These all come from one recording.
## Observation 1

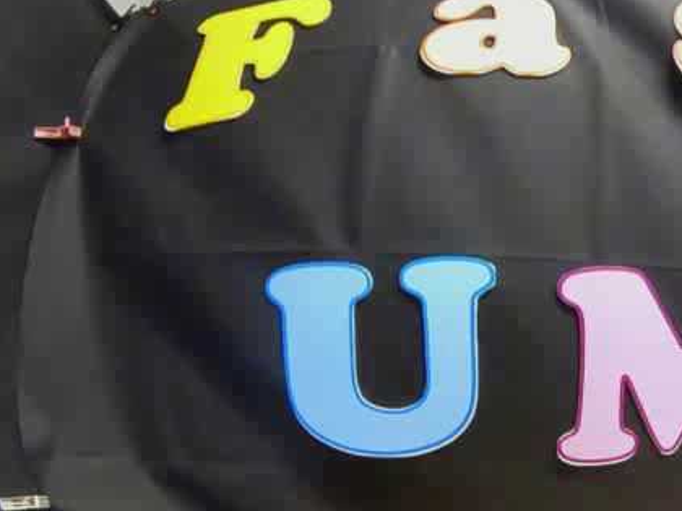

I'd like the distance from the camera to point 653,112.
68.5 centimetres

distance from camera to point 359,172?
79.3 centimetres

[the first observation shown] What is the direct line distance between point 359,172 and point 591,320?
42.4 centimetres

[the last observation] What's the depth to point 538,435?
63.8 centimetres

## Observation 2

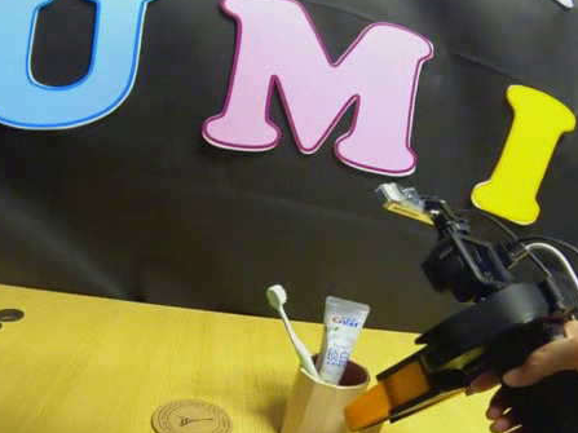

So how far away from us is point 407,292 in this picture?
77.5 centimetres

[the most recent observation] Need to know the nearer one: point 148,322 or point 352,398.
Point 352,398

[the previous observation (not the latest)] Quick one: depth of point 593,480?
60.3 centimetres

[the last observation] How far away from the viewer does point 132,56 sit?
57.5 centimetres

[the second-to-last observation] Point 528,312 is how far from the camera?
66.8 centimetres

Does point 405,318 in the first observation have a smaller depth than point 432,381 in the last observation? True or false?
False

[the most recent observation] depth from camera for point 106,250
66.5 centimetres

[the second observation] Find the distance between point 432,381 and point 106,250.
58.3 centimetres

